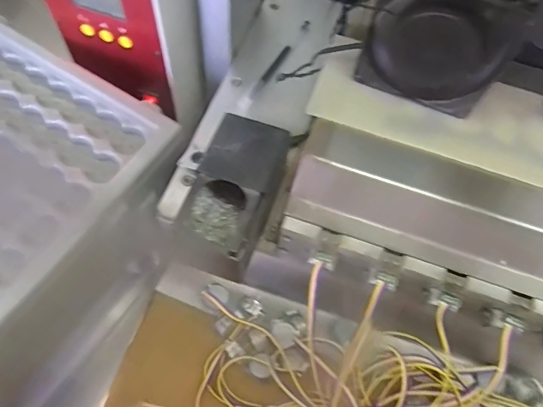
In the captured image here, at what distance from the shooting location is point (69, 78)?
41.2cm

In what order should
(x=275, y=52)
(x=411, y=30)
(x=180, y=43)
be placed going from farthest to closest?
1. (x=275, y=52)
2. (x=180, y=43)
3. (x=411, y=30)

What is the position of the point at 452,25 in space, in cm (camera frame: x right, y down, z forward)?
(11.6, -11.4, 27.0)

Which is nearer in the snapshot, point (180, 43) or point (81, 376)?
point (180, 43)

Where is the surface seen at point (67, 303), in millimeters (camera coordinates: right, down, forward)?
(-177, 87, 367)

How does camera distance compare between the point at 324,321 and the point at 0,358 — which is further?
the point at 324,321

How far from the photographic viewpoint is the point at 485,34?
0.879 feet

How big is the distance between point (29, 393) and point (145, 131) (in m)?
0.26

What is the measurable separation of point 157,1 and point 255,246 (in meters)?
0.22

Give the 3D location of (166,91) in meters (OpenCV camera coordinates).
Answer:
(-0.112, -0.120, 0.452)

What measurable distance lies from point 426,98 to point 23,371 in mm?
398

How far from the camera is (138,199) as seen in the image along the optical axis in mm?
376

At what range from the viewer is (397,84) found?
31.2cm

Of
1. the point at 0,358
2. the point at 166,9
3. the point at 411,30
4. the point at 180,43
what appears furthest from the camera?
the point at 180,43

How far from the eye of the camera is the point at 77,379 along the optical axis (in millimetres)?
463

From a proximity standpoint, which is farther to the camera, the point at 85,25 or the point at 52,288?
the point at 85,25

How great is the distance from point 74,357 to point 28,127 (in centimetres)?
23.6

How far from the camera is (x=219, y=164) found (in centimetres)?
31.4

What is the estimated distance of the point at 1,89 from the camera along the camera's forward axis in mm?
404

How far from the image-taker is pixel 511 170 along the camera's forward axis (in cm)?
30.7

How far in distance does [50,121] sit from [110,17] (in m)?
0.11

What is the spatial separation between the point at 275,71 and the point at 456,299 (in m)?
0.28

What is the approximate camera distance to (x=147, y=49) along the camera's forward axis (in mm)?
404
